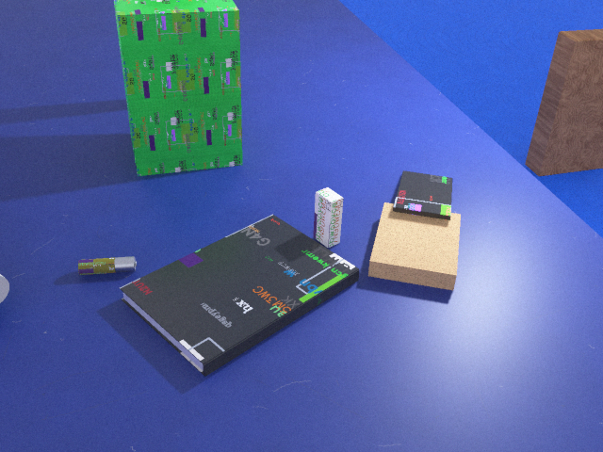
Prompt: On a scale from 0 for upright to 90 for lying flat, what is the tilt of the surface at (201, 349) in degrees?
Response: 90 deg

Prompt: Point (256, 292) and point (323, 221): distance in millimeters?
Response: 113 mm

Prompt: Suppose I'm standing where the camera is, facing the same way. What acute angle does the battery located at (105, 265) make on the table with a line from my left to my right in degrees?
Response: 9 deg

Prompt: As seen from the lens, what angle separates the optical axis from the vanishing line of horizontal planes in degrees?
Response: 35 deg

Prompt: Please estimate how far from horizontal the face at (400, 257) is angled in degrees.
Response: 0 deg

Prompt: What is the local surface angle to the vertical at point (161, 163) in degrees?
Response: 0 deg

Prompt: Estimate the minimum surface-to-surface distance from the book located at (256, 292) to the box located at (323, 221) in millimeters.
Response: 14 mm

